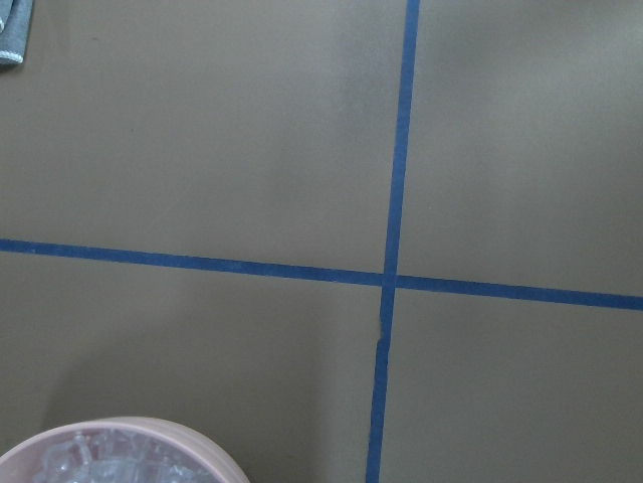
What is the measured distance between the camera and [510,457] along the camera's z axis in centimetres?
34.1

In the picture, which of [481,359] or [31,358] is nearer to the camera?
[481,359]

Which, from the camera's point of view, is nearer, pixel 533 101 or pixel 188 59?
pixel 533 101

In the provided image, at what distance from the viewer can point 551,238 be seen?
1.152 ft

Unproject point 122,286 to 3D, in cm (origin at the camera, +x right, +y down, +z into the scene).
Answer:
(-16.1, 3.7, 37.2)

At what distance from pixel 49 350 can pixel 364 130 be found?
30.7 centimetres

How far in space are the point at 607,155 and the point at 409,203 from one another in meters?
0.154

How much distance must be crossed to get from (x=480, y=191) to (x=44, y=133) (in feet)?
1.178

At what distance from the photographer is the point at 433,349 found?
1.151 feet

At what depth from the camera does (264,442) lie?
1.161 ft

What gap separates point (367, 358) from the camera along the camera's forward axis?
1.161 feet

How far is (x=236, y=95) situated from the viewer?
0.378m

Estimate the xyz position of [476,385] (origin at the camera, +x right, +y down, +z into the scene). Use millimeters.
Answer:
(115, 109, 347)

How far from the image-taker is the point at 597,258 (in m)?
0.348

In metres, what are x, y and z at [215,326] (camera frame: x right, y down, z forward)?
(-0.084, 0.068, 0.364)

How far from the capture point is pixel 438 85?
0.366 m

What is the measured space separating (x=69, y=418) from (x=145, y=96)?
0.266m

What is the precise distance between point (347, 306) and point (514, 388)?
13.8 centimetres

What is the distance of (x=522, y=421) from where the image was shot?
1.123 ft

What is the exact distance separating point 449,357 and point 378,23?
268 millimetres

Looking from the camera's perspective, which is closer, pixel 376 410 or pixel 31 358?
pixel 376 410
